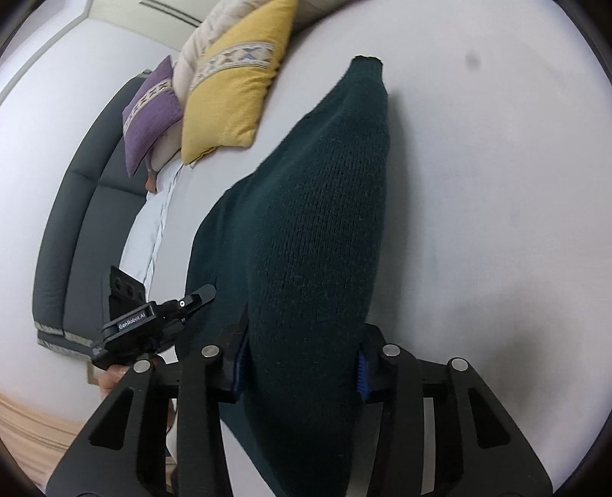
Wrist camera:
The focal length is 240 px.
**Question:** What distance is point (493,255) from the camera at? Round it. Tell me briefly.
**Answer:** 9 cm, roughly.

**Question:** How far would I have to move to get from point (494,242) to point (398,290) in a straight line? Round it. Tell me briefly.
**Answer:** approx 6 cm

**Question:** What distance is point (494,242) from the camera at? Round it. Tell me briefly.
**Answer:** Roughly 9 cm.

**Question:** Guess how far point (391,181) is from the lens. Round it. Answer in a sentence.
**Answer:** That's 15 cm.

